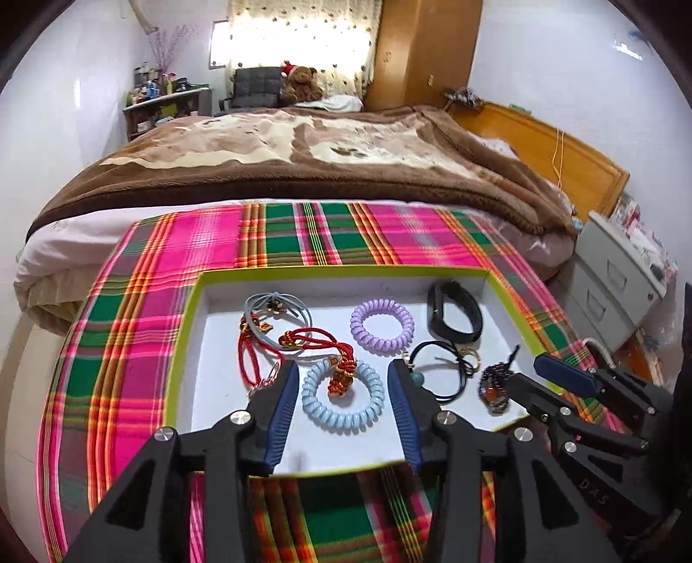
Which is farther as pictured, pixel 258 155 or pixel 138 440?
pixel 258 155

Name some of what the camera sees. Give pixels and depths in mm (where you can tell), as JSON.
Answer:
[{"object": "grey drawer cabinet", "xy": [614, 282]}, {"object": "black wristband", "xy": [454, 314], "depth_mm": 242}, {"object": "purple coil band", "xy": [382, 326]}, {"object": "light blue coil band", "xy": [342, 396]}, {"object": "plaid cloth", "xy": [130, 303], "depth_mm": 199}, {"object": "dark bead bracelet", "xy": [495, 388]}]

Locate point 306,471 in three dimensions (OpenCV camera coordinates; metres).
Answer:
(-0.021, 0.104, 0.134)

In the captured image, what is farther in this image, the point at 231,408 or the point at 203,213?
the point at 203,213

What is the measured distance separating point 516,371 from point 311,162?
62.9 cm

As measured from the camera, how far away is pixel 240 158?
0.630 m

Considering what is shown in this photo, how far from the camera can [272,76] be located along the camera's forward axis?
5.388 feet

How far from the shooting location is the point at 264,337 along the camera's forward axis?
0.192 metres

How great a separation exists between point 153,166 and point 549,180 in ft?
5.463

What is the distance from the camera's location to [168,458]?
0.053 metres

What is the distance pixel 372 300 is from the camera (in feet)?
0.784

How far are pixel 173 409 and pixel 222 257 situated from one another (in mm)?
178

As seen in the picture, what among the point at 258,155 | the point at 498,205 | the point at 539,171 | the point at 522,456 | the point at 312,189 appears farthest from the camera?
the point at 539,171

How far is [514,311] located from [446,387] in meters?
0.107

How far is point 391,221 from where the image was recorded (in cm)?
35.1

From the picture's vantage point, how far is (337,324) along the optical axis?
0.217 m

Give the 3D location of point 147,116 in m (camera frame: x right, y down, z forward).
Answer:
(-1.696, -1.585, 1.435)

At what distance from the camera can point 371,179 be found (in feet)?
1.614
